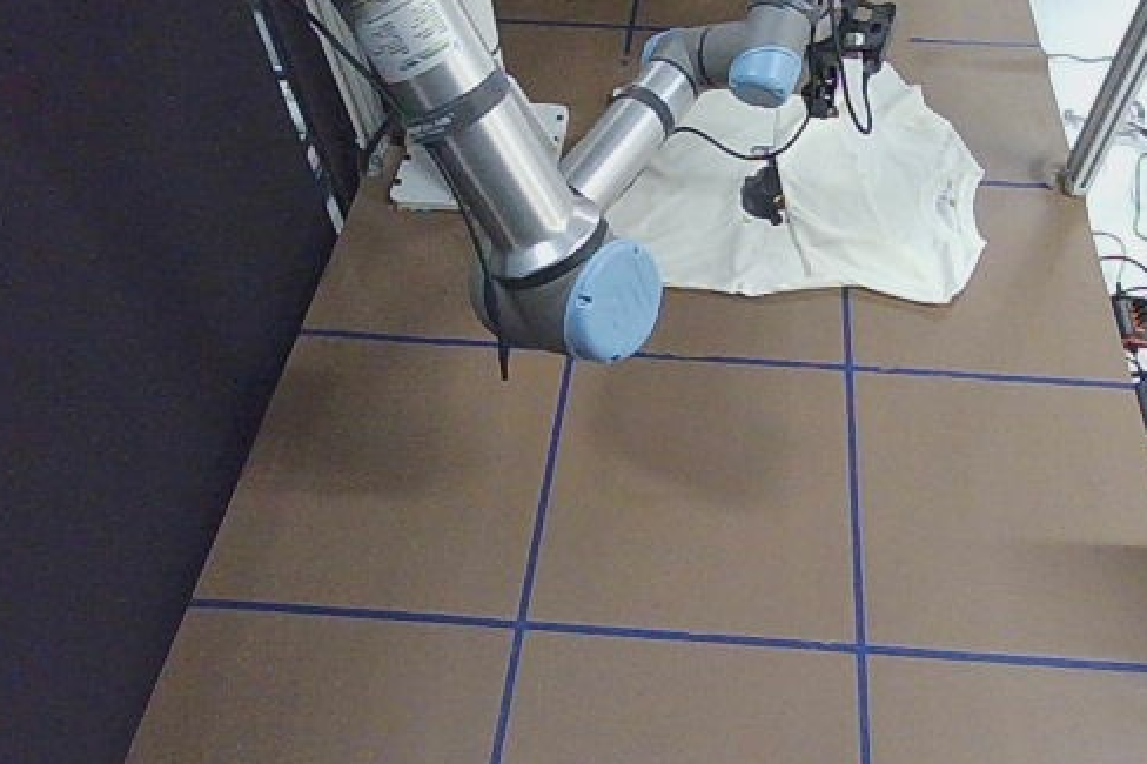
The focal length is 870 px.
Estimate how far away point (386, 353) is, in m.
1.250
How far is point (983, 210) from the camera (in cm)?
142.3
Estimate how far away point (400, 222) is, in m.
1.399
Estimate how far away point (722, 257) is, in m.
1.355
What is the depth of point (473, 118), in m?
0.682
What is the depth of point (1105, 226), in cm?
154.4
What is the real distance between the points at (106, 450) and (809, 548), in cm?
79.9
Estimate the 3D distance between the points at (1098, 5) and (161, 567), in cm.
209.2
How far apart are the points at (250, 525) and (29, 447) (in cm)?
30.5
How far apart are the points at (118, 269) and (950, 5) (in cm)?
156.8
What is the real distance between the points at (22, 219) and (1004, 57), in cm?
156.1
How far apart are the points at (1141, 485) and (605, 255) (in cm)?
79.5
